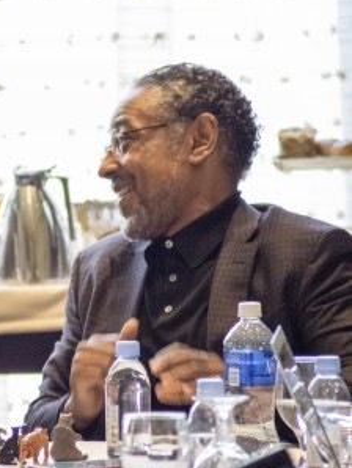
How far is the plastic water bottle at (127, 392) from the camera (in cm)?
388.9
